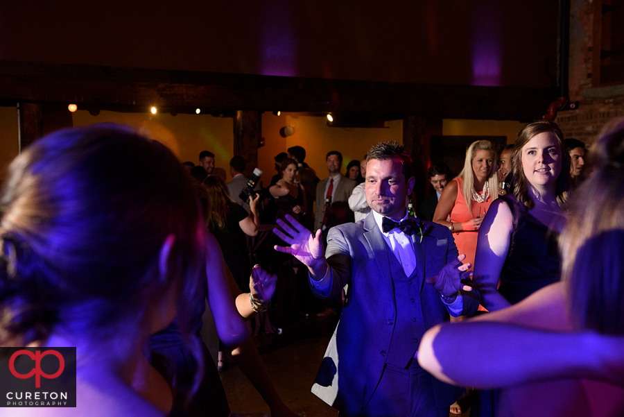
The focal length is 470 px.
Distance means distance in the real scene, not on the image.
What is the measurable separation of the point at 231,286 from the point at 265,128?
7022 millimetres

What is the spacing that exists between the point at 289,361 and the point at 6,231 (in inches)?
141

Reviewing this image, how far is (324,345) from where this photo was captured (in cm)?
429

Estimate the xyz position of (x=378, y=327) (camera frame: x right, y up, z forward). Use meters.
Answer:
(0.25, -0.44, 1.72)

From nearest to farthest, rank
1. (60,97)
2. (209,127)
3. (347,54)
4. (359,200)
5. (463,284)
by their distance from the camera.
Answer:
1. (463,284)
2. (359,200)
3. (60,97)
4. (347,54)
5. (209,127)

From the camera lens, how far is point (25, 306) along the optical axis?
0.60m

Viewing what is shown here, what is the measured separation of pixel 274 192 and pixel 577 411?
460 centimetres

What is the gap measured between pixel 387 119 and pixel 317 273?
747 centimetres

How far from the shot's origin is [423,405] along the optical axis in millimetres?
1688

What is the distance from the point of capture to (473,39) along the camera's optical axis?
7457 millimetres

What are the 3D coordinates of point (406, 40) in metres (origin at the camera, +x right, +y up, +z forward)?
(1.44, 2.55, 7.12)

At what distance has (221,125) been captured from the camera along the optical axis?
841 centimetres

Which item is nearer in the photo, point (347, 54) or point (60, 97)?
point (60, 97)

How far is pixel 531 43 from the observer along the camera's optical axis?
786 centimetres

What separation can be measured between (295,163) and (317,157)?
3925 millimetres

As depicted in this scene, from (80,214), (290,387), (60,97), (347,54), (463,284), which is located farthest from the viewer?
(347,54)

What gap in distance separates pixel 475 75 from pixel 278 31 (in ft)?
10.7

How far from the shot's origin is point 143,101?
6000 millimetres

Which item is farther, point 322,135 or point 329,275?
point 322,135

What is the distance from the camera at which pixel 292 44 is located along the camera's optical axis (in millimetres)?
6570

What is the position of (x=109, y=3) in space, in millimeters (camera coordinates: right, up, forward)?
(-2539, 2579, 5887)

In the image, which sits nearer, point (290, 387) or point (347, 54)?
point (290, 387)

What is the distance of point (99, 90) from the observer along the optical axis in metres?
5.86
